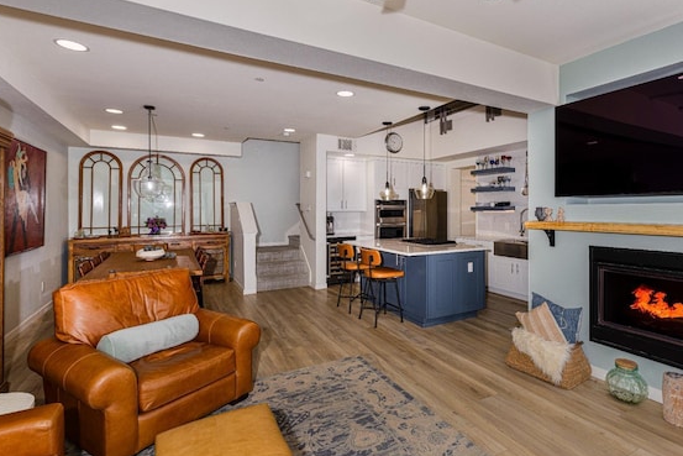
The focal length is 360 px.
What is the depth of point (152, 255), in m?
4.293
